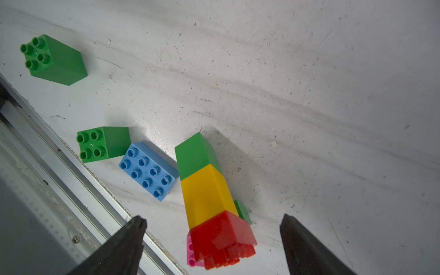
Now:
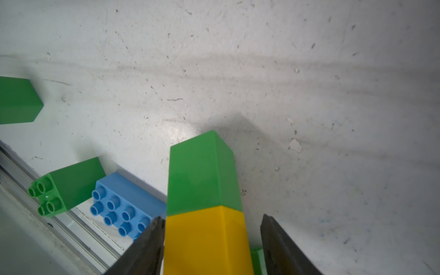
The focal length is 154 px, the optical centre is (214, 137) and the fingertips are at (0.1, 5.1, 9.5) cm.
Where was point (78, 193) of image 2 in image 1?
[111, 150]
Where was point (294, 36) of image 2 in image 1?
[283, 86]
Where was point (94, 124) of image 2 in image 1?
[134, 101]
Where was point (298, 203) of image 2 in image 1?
[270, 180]
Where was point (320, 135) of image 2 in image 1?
[288, 141]
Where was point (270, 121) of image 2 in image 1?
[263, 127]
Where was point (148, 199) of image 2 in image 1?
[167, 165]
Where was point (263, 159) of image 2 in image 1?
[255, 149]
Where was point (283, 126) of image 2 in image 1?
[269, 131]
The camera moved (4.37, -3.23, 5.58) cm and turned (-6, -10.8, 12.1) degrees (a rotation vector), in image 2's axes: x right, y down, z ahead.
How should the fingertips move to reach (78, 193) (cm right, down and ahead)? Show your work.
Same point in image 1: (111, 150)
Lens distortion: small
Corrected for the turn = (111, 150) rotated by (6, 10.8, -12.1) degrees = (152, 150)
Disparity in x = 152 - 78 = 74 px
Pixels from centre = 152 - 214 = -62 px
Depth = (focal length * move right - pixels from centre * move ahead) / disparity = (154 * 4.37 - (-62) * 5.58) / 74 = (672.98 - (-345.96)) / 74 = 1018.94 / 74 = 13.8 cm
Right of the camera ~ -12.1 cm
Down from the camera ~ 4.7 cm
From the fingertips = (right, down, depth) - fingertips = (-12.1, 4.7, 13.8) - (0.1, 5.1, 9.5) = (-12.2, -0.4, 4.3) cm
Between the fingers? no
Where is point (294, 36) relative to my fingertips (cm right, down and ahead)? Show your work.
Same point in image 1: (283, 86)
Lens distortion: small
Corrected for the turn = (283, 86) rotated by (6, 10.8, -12.1) degrees = (309, 42)
Disparity in x = 309 - 294 = 15 px
Pixels from centre = 309 - 214 = 95 px
Depth = (focal length * move right - pixels from centre * move ahead) / disparity = (154 * 4.37 - 95 * 5.58) / 15 = (672.98 - 530.1) / 15 = 142.88 / 15 = 9.5 cm
Right of the camera ~ 5.0 cm
Down from the camera ~ -5.8 cm
From the fingertips = (right, down, depth) - fingertips = (5.0, -5.8, 9.5) - (0.1, 5.1, 9.5) = (4.9, -10.9, 0.0) cm
Between the fingers? no
